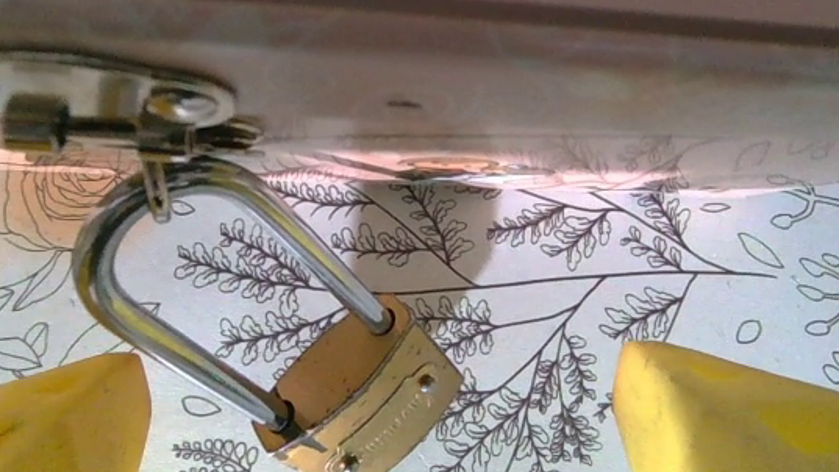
Question: In the left-right direction, how far is the padlock @ (361,394) from the fingers? Reply in plain English.
Answer: It's 3 mm left.

